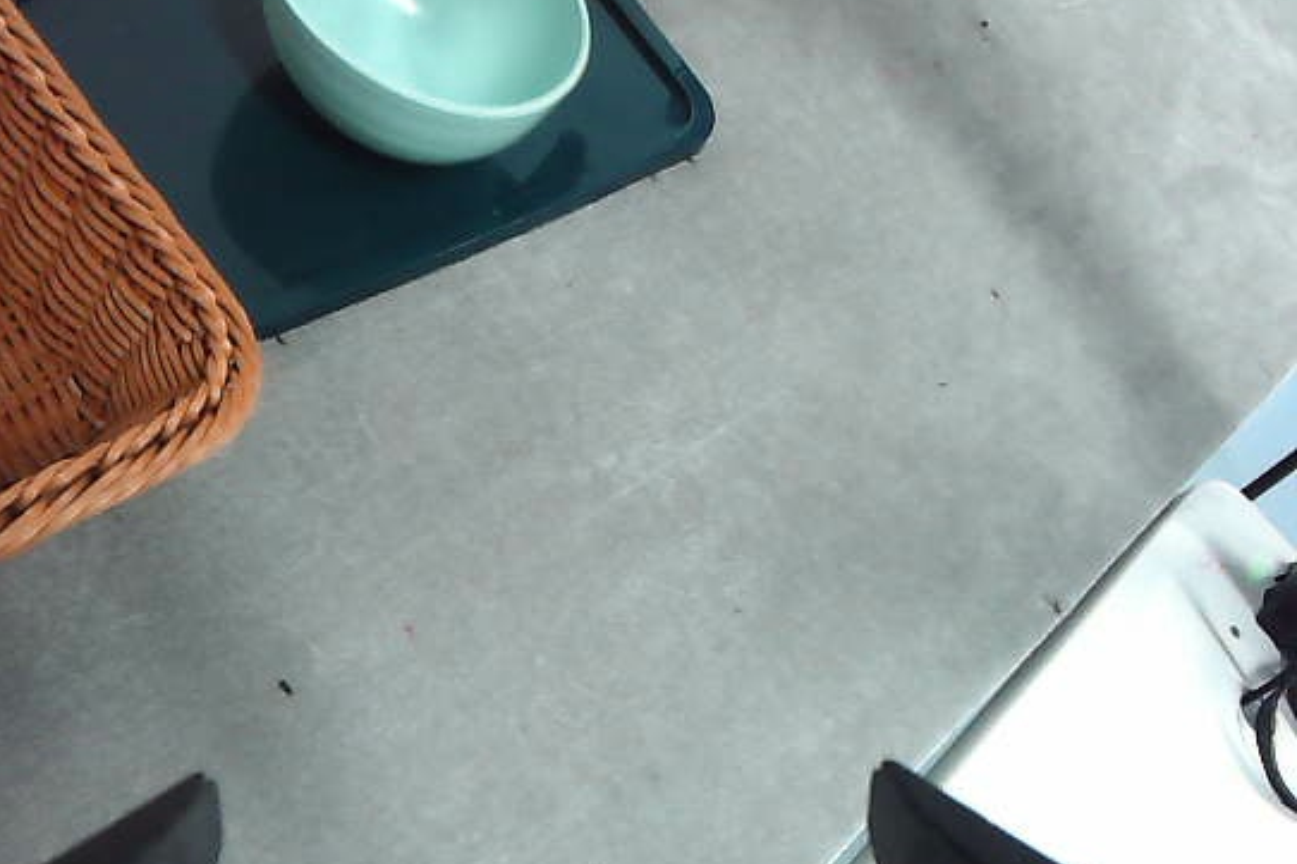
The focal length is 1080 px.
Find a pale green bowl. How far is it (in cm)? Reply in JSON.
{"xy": [431, 58], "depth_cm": 43.8}
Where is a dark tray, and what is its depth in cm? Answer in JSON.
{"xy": [309, 223], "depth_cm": 39.4}
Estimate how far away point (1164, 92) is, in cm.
66.6
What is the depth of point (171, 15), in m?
0.407
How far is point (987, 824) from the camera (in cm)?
10.5
